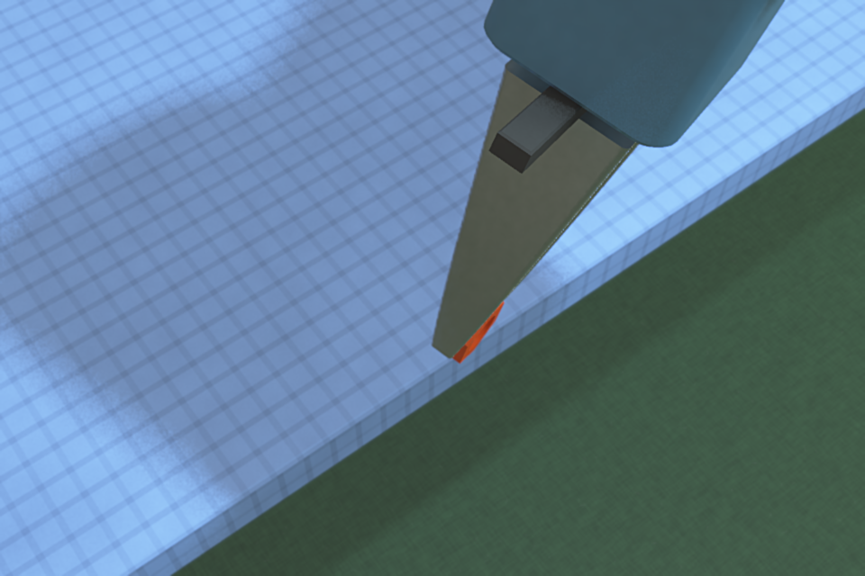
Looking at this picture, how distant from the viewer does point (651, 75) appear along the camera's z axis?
0.21m

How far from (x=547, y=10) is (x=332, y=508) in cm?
111.7

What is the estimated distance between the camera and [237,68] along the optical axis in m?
0.58

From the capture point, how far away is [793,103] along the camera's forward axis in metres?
0.57

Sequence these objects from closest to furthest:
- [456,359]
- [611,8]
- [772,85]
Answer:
[611,8], [456,359], [772,85]

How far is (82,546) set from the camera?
1.434 feet

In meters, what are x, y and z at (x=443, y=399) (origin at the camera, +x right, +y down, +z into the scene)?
(0.014, 0.139, 1.357)

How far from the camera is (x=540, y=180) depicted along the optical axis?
250mm

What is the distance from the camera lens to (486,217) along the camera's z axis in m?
0.27

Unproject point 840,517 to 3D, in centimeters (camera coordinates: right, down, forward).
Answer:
(48.0, 27.1, 128.0)

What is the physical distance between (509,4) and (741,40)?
0.05 meters

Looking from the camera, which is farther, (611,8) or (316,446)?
(316,446)

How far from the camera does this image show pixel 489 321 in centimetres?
32.3

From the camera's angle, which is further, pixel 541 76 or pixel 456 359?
pixel 456 359

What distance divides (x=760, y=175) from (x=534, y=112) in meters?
0.39

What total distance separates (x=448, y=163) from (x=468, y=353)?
23.9 centimetres

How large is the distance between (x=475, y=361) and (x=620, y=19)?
310 mm

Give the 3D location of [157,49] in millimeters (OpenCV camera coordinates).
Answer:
(-148, -129, 585)

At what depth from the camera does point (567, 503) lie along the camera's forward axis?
1285mm

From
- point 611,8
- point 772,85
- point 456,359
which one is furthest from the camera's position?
point 772,85

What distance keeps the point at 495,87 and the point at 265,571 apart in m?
0.82

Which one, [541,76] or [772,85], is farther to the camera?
[772,85]

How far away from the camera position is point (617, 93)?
218mm
